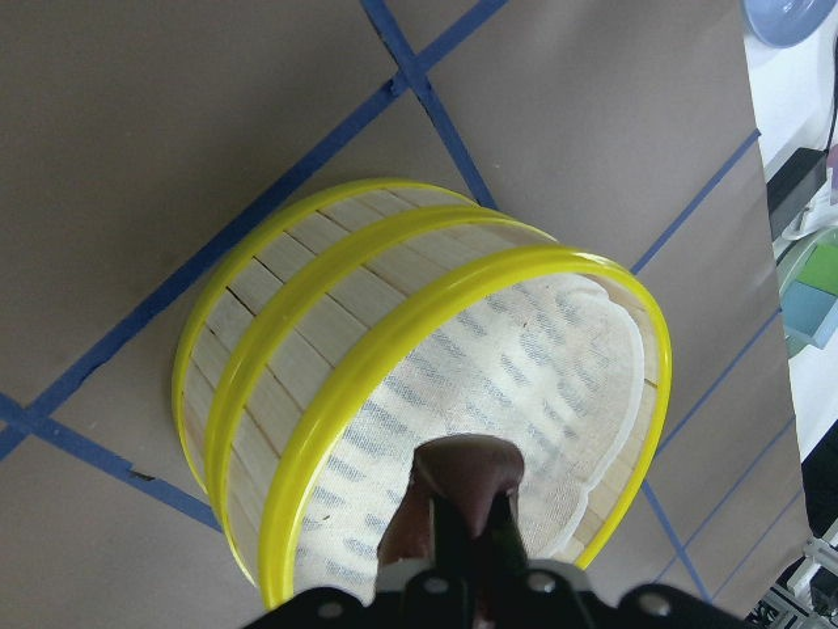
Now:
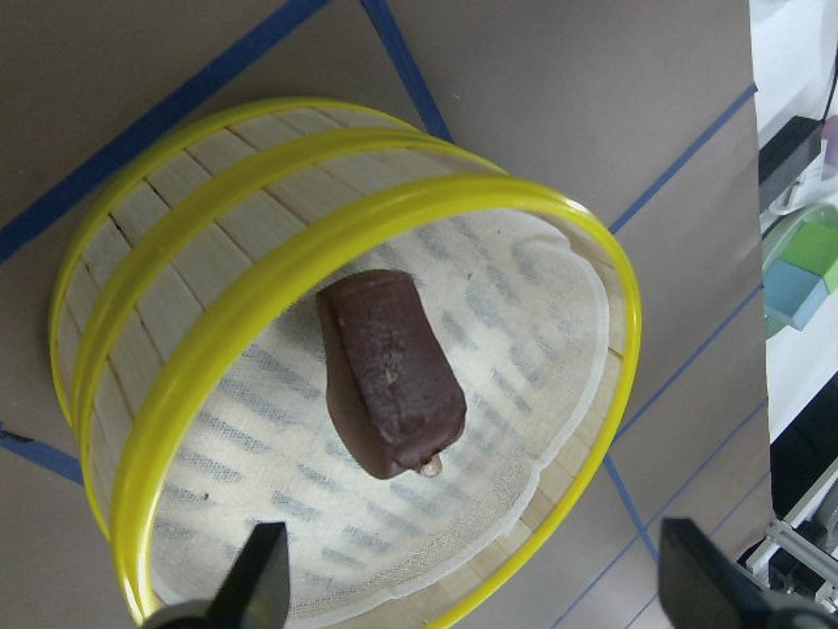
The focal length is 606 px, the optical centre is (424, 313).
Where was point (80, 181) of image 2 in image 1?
[201, 261]
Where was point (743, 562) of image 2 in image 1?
[783, 583]
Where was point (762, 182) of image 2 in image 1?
[773, 212]
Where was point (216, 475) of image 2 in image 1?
[326, 500]
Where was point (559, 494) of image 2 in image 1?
[607, 512]
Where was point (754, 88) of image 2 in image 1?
[758, 133]
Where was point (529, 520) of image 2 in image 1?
[581, 536]
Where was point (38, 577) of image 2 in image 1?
[152, 601]
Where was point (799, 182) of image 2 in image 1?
[809, 208]
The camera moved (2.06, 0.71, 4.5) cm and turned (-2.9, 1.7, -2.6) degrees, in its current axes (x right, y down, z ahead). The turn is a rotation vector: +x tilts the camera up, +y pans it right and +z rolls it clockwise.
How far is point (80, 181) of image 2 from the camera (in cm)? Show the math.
Match in image 1: (201, 261)
Lens distortion: small
With the camera's turn undone = (201, 261) rotated by (2.9, -1.7, 2.6) degrees = (182, 218)
Parallax in x = 182 - 80 = 102 px
Pixels from centre = 182 - 424 = -242 px
Depth = (focal length × move right - pixels from centre × move ahead) / parallax = (606 × 2.06 - (-242) × 4.5) / 102 = (1248.36 - (-1089)) / 102 = 2337.36 / 102 = 22.9 cm
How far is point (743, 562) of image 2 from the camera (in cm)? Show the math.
Match in image 1: (783, 583)
Lens distortion: small
With the camera's turn undone = (783, 583) rotated by (2.9, -1.7, 2.6) degrees = (740, 558)
Parallax in y = 558 - 562 = -4 px, too small to triangulate
Depth ≈ 112.4 cm
